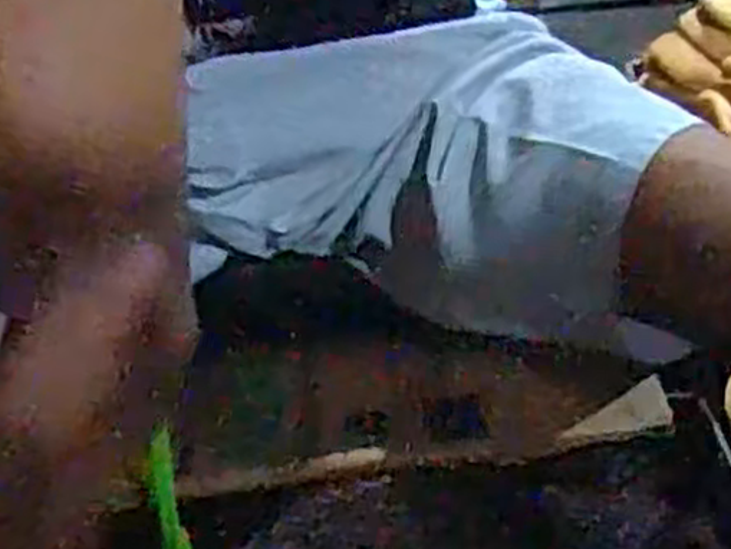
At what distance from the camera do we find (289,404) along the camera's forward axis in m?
0.748

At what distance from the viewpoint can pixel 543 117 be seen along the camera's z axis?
650 millimetres

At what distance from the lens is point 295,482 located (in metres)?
0.688

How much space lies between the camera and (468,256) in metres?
0.688

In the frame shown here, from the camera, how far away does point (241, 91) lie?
687 millimetres

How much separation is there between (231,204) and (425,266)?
13.2cm

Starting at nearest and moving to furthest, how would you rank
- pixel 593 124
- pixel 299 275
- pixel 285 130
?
pixel 593 124 → pixel 285 130 → pixel 299 275

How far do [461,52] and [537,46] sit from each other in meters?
0.049

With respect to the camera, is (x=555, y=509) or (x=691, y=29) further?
(x=691, y=29)

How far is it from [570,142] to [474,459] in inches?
8.16

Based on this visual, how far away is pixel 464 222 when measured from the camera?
2.233 ft

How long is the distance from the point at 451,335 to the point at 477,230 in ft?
0.251

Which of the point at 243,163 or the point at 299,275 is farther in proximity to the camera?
the point at 299,275

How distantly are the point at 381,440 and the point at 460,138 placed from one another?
0.194m

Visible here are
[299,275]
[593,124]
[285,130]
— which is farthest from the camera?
[299,275]

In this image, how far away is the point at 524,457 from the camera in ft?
2.256

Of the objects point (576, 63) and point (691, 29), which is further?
point (691, 29)

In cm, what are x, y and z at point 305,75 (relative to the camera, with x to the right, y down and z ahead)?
(-3.6, -12.3, 69.4)

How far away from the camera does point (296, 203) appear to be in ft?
2.447

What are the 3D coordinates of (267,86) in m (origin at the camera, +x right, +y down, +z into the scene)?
(-0.059, -0.115, 0.690)

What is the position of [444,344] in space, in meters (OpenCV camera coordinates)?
(0.051, 0.045, 0.717)

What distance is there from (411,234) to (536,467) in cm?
16.8

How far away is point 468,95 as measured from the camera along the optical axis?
0.678m
